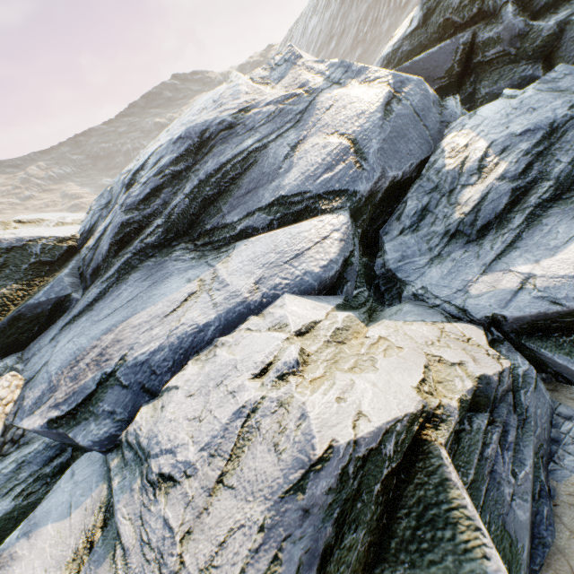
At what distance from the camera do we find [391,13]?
58594mm

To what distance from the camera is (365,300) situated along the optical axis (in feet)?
20.1

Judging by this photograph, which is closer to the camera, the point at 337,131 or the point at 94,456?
the point at 94,456

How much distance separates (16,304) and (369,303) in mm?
12782

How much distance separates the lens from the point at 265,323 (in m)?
4.49

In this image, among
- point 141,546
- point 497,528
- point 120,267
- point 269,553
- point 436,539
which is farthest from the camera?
point 120,267

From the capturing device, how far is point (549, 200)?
5414mm

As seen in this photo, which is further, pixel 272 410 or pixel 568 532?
pixel 568 532

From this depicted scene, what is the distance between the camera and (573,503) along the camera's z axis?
12.6ft

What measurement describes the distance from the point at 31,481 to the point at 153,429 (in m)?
5.45

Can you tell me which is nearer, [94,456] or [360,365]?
[360,365]

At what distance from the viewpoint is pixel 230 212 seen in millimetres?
8602

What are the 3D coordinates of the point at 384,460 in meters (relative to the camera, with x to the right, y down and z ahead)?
(0.86, 1.54, 2.55)

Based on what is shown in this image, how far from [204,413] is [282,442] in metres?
1.40

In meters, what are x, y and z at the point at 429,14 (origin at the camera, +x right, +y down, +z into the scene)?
(5.69, -10.89, 11.48)

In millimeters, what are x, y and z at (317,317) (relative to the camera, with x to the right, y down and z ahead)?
(451, 465, 4312)

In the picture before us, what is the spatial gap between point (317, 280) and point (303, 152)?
4.86 meters

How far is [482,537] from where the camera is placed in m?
2.16

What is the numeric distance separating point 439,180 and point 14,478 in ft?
39.3

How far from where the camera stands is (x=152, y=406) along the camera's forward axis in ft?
16.3

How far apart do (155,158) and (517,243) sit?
458 inches

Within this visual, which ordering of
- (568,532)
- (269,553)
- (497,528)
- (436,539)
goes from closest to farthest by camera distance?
(269,553) < (436,539) < (497,528) < (568,532)

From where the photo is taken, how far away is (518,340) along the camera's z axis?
4.73 meters
